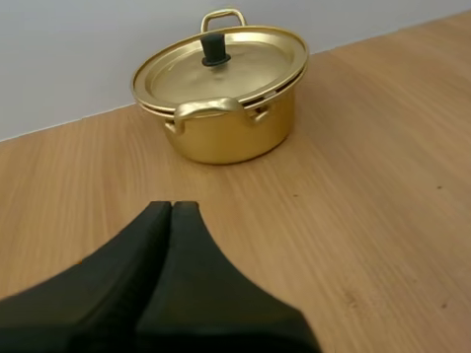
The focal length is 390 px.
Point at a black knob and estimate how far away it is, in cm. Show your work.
Location: (213, 42)
Opposite edges: (209, 35), (217, 64)
Span in pixels = √((217 - 209)² + (64 - 35)²) = 30 px
Actual span ≈ 2.8 cm
Depth = focal length · actual span / span in pixels = 390 · 2.8 / 30 = 36.4 cm
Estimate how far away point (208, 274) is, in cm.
7.2
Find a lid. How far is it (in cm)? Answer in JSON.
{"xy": [244, 63], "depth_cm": 35.1}
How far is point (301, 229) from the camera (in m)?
0.276
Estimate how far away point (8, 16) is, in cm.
41.2
